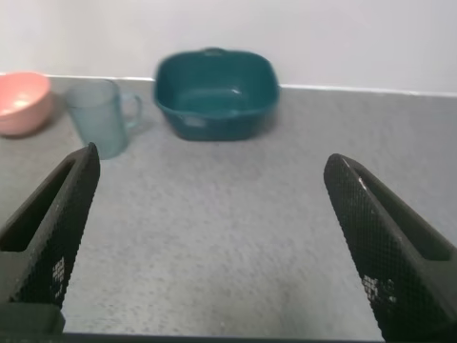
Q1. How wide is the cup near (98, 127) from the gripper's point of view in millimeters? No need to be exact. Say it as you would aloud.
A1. One hundred eight millimetres

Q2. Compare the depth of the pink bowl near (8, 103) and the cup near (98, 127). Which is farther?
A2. The pink bowl

